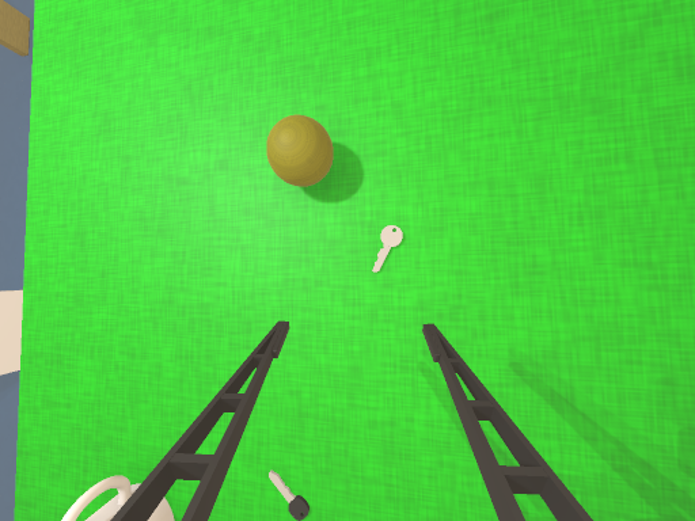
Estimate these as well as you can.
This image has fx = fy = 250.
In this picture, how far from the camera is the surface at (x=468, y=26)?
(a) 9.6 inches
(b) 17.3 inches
(a) 9.6 inches
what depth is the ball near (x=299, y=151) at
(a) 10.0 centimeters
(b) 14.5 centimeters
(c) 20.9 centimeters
(c) 20.9 centimeters
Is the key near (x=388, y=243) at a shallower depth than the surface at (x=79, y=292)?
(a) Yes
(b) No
(a) Yes
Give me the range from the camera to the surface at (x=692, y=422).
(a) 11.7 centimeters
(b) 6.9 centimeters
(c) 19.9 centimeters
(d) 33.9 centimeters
(c) 19.9 centimeters
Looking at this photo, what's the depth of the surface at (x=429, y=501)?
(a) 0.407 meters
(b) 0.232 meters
(b) 0.232 meters
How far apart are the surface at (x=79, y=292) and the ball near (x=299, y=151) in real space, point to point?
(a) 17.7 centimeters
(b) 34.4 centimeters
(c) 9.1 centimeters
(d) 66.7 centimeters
(b) 34.4 centimeters
